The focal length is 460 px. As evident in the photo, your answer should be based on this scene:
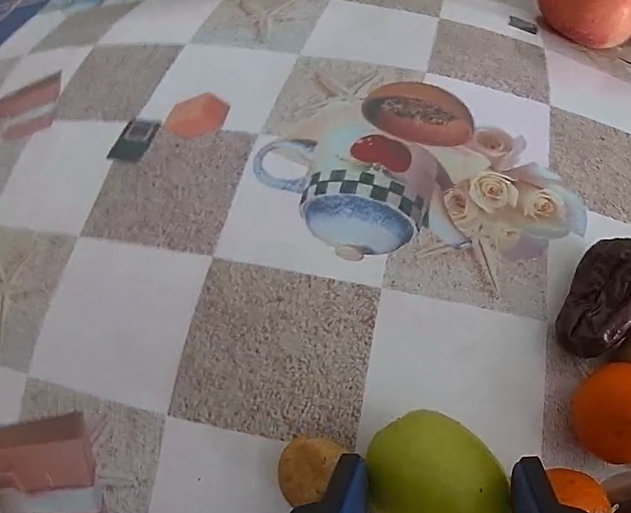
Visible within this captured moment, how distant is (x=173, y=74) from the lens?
0.744 ft

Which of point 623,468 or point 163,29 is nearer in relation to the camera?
point 623,468

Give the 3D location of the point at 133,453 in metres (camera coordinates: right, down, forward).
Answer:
(-0.066, 0.063, 0.142)

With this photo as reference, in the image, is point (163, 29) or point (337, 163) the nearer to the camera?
point (337, 163)

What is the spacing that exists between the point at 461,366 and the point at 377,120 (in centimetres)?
11.8

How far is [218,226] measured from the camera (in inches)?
7.22

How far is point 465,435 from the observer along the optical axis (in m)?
0.113

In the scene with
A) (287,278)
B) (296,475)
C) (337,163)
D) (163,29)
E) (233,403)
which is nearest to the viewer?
(296,475)

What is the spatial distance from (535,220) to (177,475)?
173 millimetres

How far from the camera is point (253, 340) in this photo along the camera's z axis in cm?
16.0

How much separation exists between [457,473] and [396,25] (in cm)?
23.9

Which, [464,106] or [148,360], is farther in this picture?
[464,106]

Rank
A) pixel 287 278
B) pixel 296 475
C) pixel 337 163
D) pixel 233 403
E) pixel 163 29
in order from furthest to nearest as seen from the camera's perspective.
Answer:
pixel 163 29
pixel 337 163
pixel 287 278
pixel 233 403
pixel 296 475

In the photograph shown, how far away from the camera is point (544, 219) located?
18.3cm

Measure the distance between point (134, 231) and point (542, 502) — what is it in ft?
0.570

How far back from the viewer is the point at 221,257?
0.177 m

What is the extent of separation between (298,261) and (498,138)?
0.112 meters

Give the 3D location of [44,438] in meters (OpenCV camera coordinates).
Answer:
(-0.106, 0.059, 0.144)

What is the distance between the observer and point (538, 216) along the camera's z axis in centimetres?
18.4

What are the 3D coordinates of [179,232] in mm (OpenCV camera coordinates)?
(-55, -11, 183)

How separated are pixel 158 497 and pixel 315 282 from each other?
0.311 ft

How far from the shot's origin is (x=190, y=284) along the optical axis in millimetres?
171

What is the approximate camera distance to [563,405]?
14.5cm
